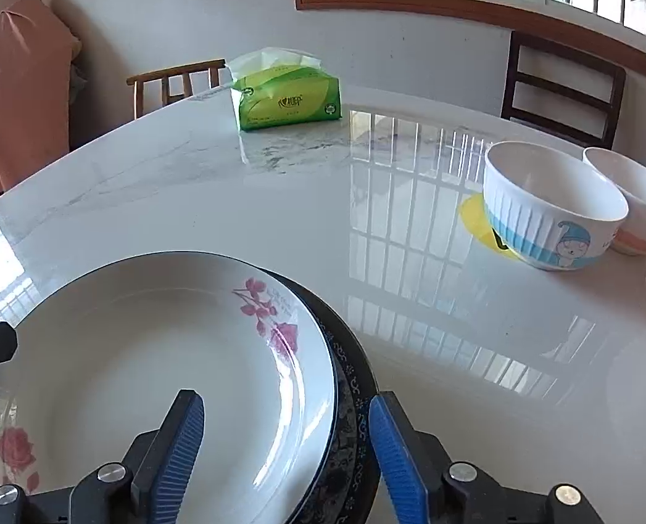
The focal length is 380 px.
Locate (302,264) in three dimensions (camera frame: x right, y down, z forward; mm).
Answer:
(-13, 2, 252)

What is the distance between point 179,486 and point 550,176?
12.76 inches

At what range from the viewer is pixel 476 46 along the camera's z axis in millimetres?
896

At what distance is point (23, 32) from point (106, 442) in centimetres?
233.5

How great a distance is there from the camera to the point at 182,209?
0.32m

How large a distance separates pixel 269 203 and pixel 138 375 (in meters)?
0.19

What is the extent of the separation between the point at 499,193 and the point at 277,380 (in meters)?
0.18

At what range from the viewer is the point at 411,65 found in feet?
3.39

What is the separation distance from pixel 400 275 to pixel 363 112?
1.138 ft

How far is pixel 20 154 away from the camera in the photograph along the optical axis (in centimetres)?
147.3

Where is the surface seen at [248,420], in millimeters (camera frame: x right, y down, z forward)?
(-31, 67, 149)

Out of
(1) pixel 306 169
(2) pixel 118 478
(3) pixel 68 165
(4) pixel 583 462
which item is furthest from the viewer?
(3) pixel 68 165

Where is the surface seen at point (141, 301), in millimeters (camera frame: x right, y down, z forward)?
(-98, 20, 188)

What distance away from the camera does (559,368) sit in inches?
7.11

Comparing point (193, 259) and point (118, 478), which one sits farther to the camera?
point (193, 259)

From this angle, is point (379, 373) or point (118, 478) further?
point (379, 373)

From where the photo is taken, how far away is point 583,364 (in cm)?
18.1

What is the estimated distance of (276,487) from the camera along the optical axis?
117 millimetres

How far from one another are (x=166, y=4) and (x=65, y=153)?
1.03 metres

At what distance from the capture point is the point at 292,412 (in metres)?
0.14

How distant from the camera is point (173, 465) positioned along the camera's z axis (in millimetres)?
75

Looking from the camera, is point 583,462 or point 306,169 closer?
point 583,462

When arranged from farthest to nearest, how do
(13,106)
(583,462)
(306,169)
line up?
(13,106), (306,169), (583,462)
